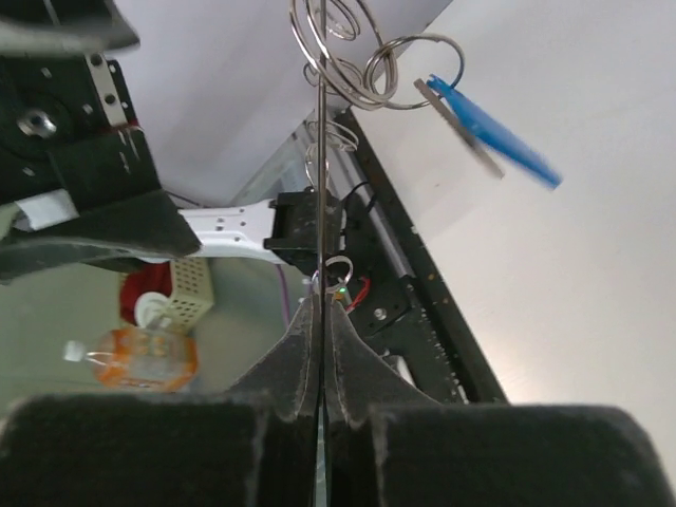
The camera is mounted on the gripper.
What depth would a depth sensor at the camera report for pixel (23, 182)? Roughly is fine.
24 cm
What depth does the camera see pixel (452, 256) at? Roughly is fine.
51 cm
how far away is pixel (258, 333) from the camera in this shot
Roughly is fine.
70 cm
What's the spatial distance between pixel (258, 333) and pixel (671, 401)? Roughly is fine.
52 cm
